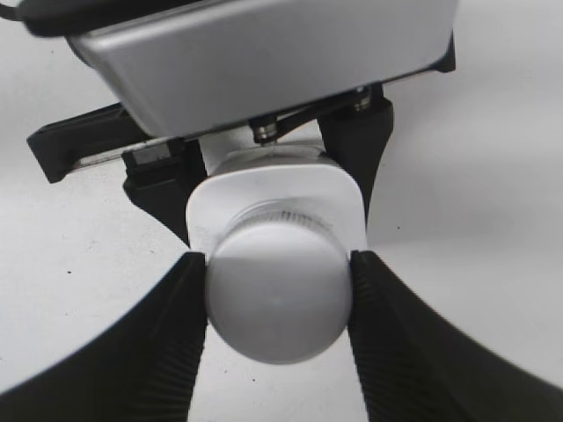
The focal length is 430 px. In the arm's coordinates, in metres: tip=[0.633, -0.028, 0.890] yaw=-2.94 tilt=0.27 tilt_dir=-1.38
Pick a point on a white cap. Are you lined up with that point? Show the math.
White cap: at (277, 292)
Spot straight below the gripper: (279, 285)
Offset right in the image ≈ -0.001 m
Offset up in the image ≈ 0.002 m
Image right, in the arm's axes = (cos(yaw), sin(yaw)) = (cos(-2.94), sin(-2.94)) = (-0.980, -0.200)
Image up, in the arm's axes = (-sin(yaw), cos(yaw)) = (0.200, -0.980)
Move = offset right * image right + offset up * image up = -0.001 * (-0.980, -0.200) + 0.002 * (0.200, -0.980) = (0.001, -0.002) m
Target = tip + move = (0.633, -0.028) + (0.001, -0.002) = (0.634, -0.030) m
Distance to move = sqrt(0.001^2 + (-0.002)^2) = 0.002 m
Lined up (within 0.02 m)? 0.002 < 0.02, so yes
